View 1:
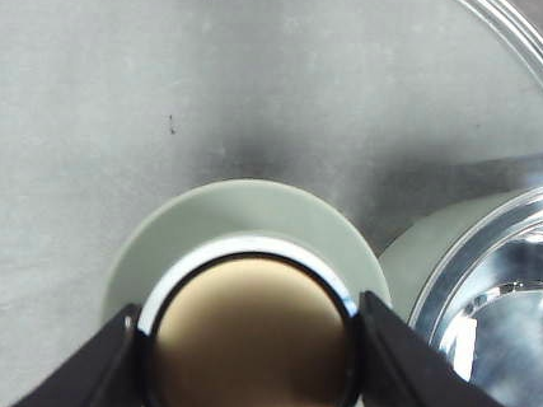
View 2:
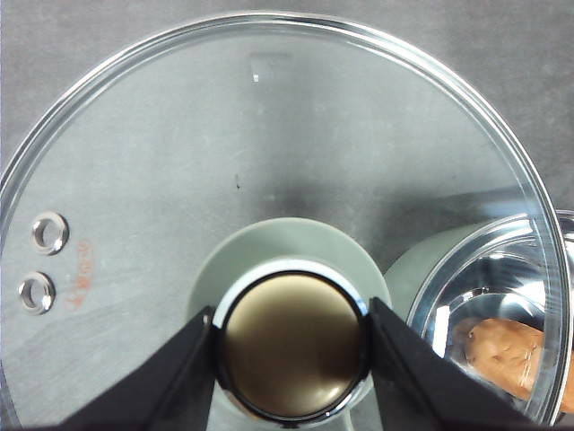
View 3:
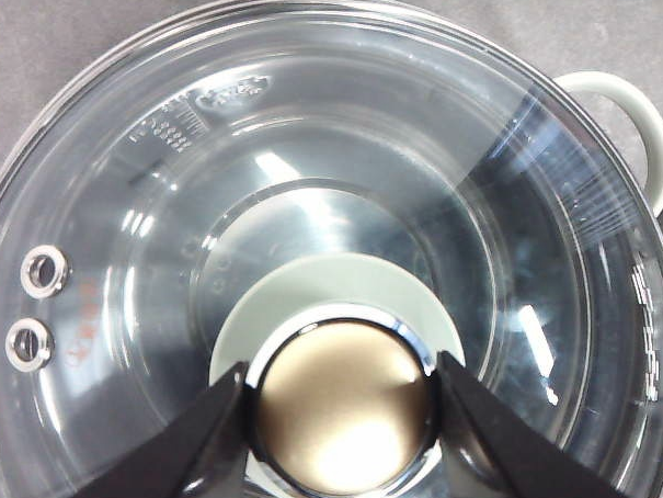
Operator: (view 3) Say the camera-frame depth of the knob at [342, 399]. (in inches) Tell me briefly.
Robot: Approximately 4.1 inches.
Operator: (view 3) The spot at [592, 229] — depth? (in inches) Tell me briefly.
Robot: About 7.4 inches.
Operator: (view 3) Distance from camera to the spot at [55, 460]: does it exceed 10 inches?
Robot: no
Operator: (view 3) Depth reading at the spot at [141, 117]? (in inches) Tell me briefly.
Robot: 6.8 inches.
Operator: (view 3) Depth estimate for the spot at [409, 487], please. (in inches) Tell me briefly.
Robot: That's 2.9 inches.
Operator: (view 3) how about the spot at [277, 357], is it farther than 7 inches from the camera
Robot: no
